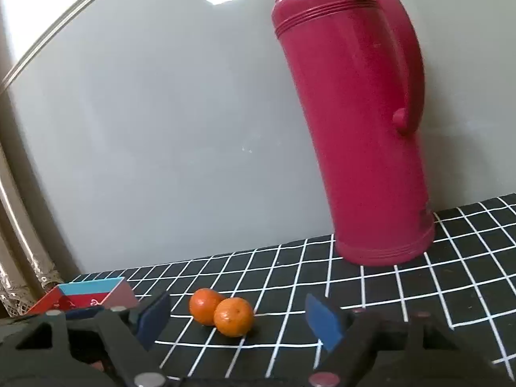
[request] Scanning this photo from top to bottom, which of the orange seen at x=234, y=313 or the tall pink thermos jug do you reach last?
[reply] the orange
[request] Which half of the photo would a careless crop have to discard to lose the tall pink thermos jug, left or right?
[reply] right
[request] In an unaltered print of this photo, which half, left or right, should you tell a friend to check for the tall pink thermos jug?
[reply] right
